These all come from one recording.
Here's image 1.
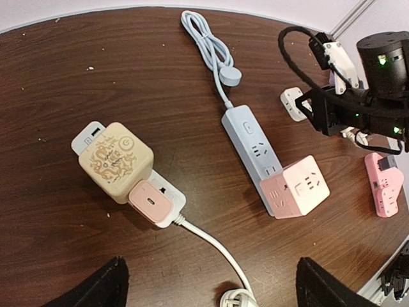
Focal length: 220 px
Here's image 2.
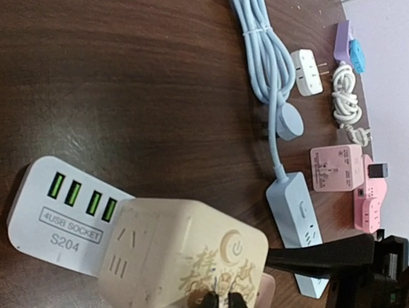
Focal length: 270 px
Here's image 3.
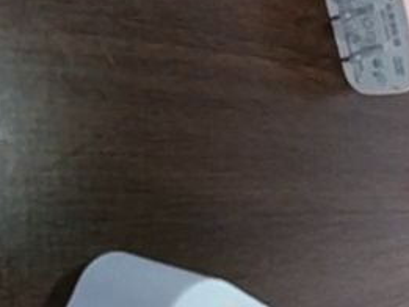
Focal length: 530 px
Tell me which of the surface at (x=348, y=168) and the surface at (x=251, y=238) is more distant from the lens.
The surface at (x=348, y=168).
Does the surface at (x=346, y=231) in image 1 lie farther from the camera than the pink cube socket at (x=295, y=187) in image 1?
Yes.
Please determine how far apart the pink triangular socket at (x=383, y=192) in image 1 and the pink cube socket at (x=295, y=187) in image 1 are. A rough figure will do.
0.30 meters.
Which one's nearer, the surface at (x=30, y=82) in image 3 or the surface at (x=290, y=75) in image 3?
The surface at (x=30, y=82) in image 3.
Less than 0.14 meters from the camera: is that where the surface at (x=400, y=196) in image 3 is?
No.
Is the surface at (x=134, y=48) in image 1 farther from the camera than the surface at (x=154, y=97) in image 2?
Yes.
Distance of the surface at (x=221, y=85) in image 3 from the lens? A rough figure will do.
0.13 meters.
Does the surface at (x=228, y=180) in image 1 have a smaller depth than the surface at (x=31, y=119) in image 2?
No.
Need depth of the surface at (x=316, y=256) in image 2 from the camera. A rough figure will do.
0.14 meters.
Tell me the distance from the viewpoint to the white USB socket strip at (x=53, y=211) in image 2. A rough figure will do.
0.11 meters.
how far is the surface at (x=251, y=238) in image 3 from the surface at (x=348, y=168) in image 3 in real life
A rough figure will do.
0.05 meters.
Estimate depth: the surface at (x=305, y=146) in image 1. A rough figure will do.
0.37 meters.
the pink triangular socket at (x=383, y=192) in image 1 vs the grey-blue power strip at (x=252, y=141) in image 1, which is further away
The pink triangular socket.
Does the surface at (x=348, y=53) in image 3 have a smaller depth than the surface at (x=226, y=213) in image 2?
Yes.
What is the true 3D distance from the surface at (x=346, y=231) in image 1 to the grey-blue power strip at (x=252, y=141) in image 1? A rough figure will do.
0.27 meters.
